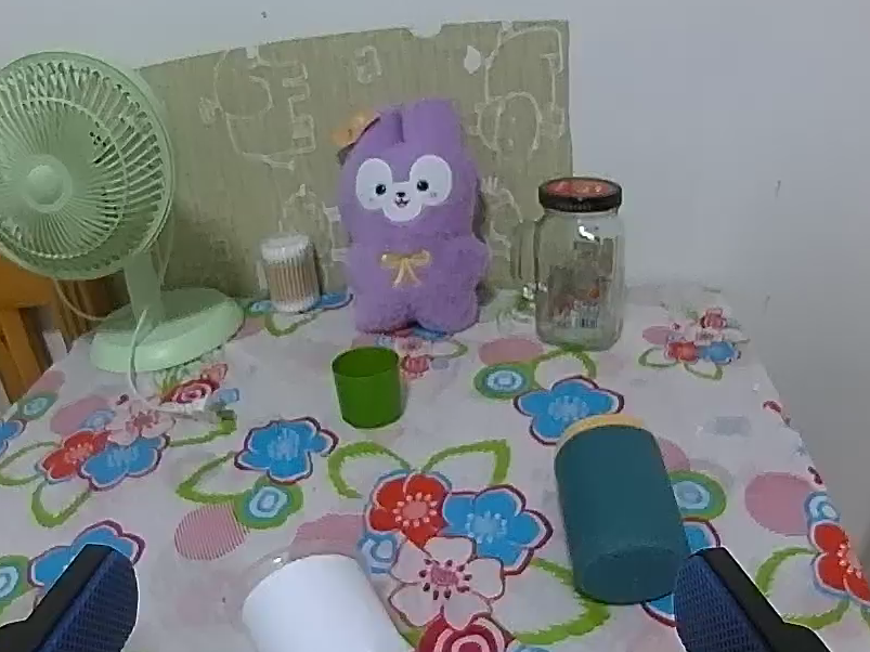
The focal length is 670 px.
- What's smaller in real life, the small green cup or the purple plush toy?
- the small green cup
- If someone slid the purple plush toy over to the small green cup, would it travel up or down in the frame?
- down
